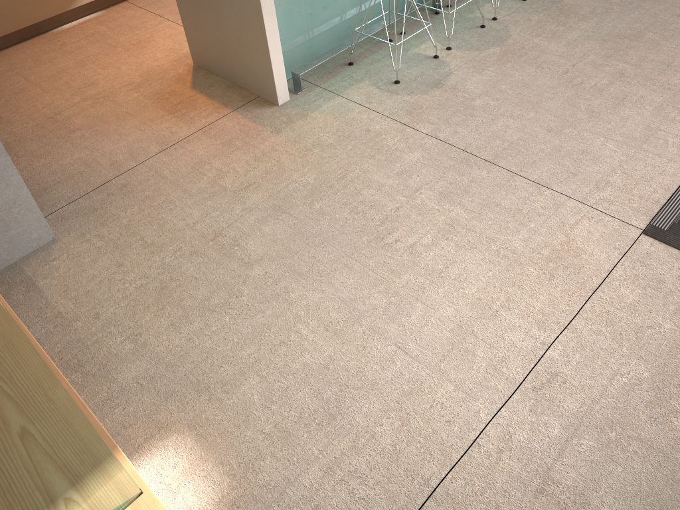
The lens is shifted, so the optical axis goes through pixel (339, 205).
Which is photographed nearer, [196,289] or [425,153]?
[196,289]

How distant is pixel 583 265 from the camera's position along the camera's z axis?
7.08 feet

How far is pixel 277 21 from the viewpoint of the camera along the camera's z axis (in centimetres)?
311

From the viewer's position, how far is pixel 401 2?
379cm

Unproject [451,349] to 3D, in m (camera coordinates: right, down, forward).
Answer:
(0.37, 0.48, 1.94)

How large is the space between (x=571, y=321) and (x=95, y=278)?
5.84 feet

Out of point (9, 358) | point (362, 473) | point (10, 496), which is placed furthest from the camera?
point (362, 473)

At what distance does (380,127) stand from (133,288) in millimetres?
1395

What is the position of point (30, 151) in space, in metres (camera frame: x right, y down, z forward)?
(-1.60, -0.28, 3.03)

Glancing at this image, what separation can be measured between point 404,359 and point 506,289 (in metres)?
0.47

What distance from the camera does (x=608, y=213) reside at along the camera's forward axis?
235 cm

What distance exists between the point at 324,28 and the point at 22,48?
2.13 meters

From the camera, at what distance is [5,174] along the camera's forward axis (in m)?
2.24

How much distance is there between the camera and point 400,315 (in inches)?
81.2

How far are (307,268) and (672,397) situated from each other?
127 centimetres

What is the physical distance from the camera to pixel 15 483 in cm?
118

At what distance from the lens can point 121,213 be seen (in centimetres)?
260

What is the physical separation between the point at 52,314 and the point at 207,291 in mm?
584

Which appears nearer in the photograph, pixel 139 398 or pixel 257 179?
pixel 139 398

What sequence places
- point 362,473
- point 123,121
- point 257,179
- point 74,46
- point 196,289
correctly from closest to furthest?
point 362,473 → point 196,289 → point 257,179 → point 123,121 → point 74,46

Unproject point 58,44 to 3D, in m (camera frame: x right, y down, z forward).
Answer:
(-1.90, -1.09, 3.96)

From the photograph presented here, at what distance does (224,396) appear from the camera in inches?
74.1

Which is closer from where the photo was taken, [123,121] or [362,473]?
[362,473]
